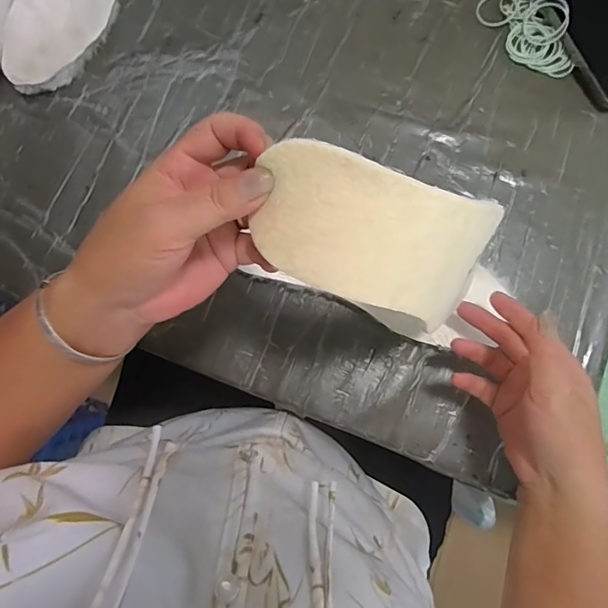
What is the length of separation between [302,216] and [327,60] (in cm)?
34.5

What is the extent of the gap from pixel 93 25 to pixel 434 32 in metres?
0.372

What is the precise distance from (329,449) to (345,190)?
31.1 cm

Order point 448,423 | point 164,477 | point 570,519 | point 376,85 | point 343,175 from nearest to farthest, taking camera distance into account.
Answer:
1. point 343,175
2. point 164,477
3. point 570,519
4. point 448,423
5. point 376,85

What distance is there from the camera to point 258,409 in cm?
46.8

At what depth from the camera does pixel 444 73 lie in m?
0.466

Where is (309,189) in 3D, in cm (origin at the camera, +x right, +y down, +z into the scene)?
(0.2, -5.4, 20.9)

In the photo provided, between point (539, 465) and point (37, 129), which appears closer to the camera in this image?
point (539, 465)

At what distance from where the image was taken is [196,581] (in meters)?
0.242

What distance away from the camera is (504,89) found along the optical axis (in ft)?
1.502

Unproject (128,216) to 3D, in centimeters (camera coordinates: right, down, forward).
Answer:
(-8.7, -4.4, 22.1)

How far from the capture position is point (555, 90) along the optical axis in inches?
17.85

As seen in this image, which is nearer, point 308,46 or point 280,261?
point 280,261

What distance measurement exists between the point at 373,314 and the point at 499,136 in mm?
228

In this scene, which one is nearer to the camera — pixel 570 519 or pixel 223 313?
pixel 570 519

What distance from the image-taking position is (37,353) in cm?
25.4

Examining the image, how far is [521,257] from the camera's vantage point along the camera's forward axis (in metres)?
0.436

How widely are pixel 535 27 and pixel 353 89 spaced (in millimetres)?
201

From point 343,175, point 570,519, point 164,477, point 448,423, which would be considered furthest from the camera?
point 448,423

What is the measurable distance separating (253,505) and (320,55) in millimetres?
442

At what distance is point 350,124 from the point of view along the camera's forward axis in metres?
0.465

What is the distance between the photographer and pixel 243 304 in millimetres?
441

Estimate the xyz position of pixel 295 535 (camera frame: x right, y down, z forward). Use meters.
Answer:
(-0.005, 0.128, 0.261)
